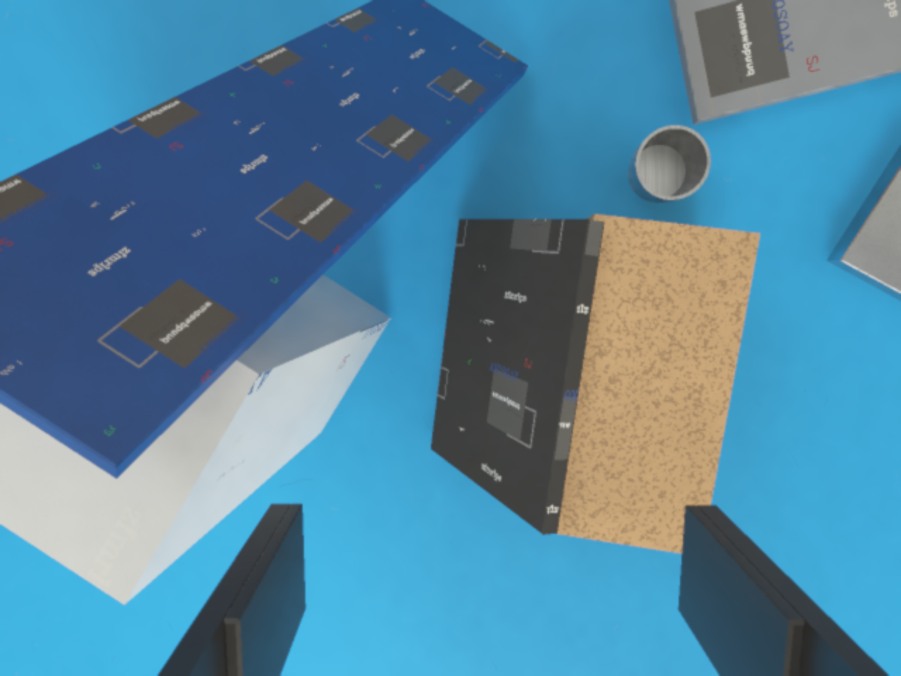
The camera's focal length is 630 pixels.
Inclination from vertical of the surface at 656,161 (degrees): 90 deg
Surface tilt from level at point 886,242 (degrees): 0 deg
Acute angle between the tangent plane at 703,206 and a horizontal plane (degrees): 0 deg
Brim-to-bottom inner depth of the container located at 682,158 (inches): 1.1 inches
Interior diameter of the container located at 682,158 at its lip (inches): 1.1 inches
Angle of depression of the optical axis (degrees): 82 deg
